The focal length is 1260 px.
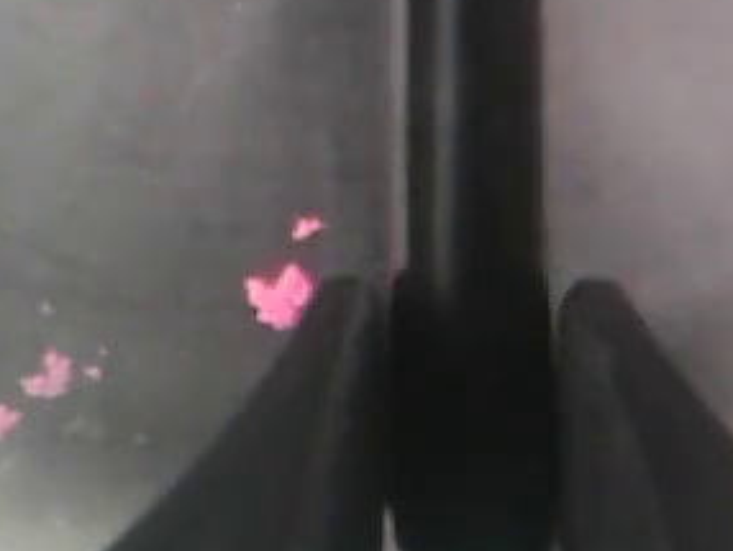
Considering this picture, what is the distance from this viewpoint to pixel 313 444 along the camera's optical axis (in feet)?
0.298

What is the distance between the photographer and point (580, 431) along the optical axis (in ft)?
0.316

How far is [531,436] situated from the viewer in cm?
9.1

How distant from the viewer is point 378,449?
0.090 m

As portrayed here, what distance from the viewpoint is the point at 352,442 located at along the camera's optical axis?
9.2cm

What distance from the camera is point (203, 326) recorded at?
138 mm

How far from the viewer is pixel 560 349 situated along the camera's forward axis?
104 millimetres

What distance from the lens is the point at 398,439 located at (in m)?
0.091

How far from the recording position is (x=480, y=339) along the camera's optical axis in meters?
0.109

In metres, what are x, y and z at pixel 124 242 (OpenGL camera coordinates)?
(-0.025, 0.004, -0.136)

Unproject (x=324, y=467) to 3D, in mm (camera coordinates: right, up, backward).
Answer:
(-3, -13, -89)
